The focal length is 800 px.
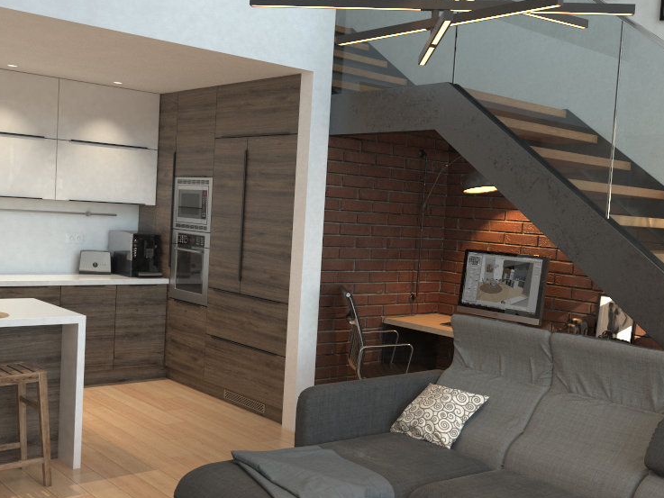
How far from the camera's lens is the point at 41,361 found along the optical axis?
14.7ft

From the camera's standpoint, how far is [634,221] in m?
3.71

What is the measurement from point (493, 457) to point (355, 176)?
96.7 inches

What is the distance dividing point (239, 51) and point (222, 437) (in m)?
2.43

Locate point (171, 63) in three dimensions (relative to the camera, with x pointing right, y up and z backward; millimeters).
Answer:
(-1051, 1216, -5305)

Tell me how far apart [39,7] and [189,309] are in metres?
2.90

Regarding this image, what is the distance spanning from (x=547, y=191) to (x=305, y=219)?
180cm

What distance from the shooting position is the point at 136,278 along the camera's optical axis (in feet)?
21.6

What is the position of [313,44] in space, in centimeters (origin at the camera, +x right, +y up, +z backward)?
(-12, 133, -524)

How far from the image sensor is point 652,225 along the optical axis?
3.64 metres

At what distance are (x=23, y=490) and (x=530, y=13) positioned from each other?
131 inches

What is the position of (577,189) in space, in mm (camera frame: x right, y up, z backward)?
(1219, 295, -3951)

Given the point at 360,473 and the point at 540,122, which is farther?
the point at 540,122

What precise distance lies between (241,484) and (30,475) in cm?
173

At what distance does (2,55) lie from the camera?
5.42 m

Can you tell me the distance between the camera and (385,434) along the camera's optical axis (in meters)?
3.96

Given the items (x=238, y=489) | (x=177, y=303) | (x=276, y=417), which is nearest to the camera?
(x=238, y=489)

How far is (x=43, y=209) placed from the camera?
6.61m

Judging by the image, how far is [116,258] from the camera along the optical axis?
22.4ft

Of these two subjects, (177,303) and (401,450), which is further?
(177,303)

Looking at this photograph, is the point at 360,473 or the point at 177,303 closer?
the point at 360,473

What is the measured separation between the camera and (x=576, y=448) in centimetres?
350

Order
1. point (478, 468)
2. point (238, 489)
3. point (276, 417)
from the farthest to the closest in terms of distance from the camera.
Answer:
point (276, 417), point (478, 468), point (238, 489)
